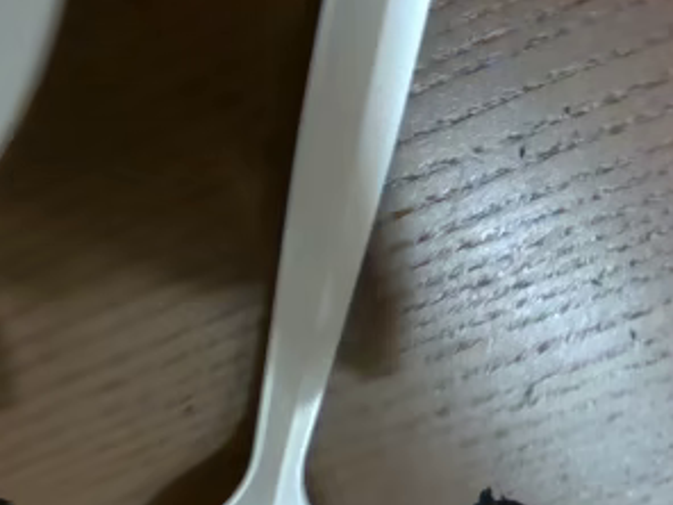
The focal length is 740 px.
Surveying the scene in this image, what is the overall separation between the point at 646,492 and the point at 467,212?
0.067m

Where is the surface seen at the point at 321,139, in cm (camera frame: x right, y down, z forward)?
(-0.2, -1.3, 8.7)

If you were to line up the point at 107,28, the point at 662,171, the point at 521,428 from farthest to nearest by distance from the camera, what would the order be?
1. the point at 521,428
2. the point at 662,171
3. the point at 107,28

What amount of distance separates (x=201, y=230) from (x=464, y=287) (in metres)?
0.037

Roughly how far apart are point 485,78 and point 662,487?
8.3cm

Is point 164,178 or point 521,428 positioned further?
point 521,428

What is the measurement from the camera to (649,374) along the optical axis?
117mm

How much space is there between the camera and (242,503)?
108mm

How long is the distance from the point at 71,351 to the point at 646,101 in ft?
0.259

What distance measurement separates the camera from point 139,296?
95mm

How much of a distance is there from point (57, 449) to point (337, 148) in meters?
0.062

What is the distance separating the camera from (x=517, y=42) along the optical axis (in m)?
0.086

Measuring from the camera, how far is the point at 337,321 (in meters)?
0.101

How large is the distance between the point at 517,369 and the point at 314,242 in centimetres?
3.9

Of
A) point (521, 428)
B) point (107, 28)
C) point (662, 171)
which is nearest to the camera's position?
point (107, 28)

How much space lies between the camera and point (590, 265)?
0.342 feet

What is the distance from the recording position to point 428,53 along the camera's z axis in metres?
0.085

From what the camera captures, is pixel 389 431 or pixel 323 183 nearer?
pixel 323 183

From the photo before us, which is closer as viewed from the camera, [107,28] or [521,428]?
[107,28]

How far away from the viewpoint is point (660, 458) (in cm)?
12.7

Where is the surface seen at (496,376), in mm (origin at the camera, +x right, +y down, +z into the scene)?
(23, 18, 112)

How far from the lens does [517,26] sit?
8.6 centimetres

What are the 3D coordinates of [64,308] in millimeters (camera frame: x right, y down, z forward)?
(-36, 7, 94)
